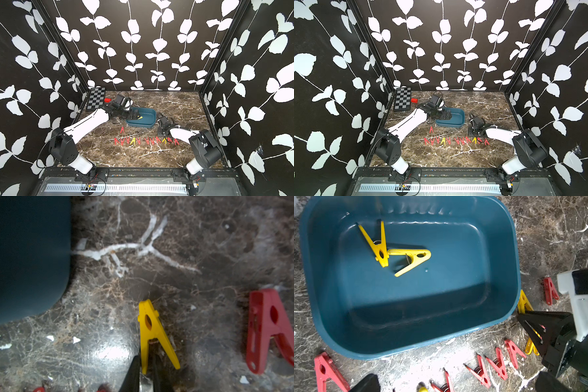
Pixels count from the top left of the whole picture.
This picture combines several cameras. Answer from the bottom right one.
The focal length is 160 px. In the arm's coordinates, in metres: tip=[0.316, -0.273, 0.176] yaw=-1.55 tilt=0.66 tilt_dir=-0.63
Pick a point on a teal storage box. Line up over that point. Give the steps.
Teal storage box: pixel (453, 297)
Where the gripper would land: (419, 339)
Error right in the image ≈ 0.068 m
Error up in the image ≈ 0.043 m
Image right, in the arm's axes = (cos(yaw), sin(yaw)) = (cos(-1.55), sin(-1.55)) = (0.021, -1.000)
Image up, in the arm's axes = (-sin(yaw), cos(yaw)) = (1.000, 0.021)
Move = error right * image right + error up * image up = 0.068 * (0.021, -1.000) + 0.043 * (1.000, 0.021) = (0.044, -0.067) m
Target = tip + move = (0.316, -0.273) + (0.044, -0.067) = (0.360, -0.340) m
Length of the move = sqrt(0.044^2 + (-0.067)^2) = 0.080 m
Already lined up (within 0.02 m)? 0.080 >= 0.02, so no
